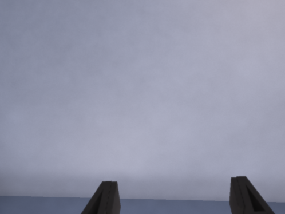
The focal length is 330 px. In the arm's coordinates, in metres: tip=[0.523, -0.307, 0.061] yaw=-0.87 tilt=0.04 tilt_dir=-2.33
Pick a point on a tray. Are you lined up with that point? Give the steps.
Tray: at (168, 79)
Spot straight below the gripper: (169, 65)
Gap right in the picture ≈ -0.001 m
Gap up in the picture ≈ -0.011 m
Picture right, in the arm's axes = (cos(yaw), sin(yaw)) = (cos(-0.87), sin(-0.87)) = (0.645, -0.764)
Picture up, in the arm's axes = (-sin(yaw), cos(yaw)) = (0.764, 0.645)
Move = gap right × picture right + gap up × picture up = -0.001 × (0.645, -0.764) + (-0.011) × (0.764, 0.645) = (-0.009, -0.006) m
Target = tip + move = (0.523, -0.307) + (-0.009, -0.006) = (0.514, -0.313) m
Distance to move = √((-0.009)² + (-0.006)²) = 0.011 m
Lined up (within 0.02 m)? 0.011 < 0.02, so yes
